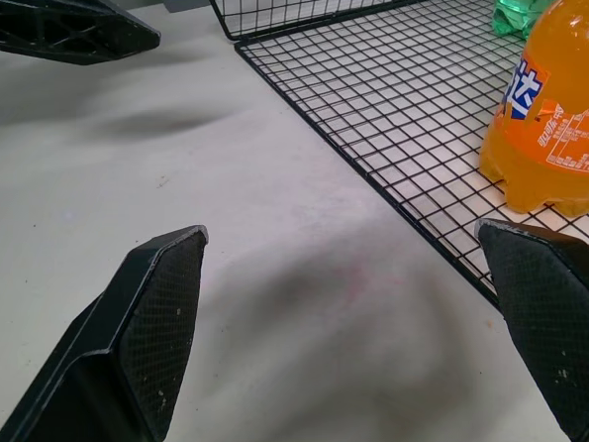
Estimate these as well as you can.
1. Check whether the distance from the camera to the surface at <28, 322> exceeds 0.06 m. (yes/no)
Yes.
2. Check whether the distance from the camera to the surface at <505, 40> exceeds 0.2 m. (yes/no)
Yes.
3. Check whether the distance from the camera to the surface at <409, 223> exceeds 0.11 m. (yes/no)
Yes.
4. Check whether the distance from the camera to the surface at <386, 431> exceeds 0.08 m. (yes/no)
Yes.
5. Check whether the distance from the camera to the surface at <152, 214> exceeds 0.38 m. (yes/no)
No.
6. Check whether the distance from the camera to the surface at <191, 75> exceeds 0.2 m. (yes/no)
Yes.
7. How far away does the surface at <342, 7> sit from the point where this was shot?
0.334 m.
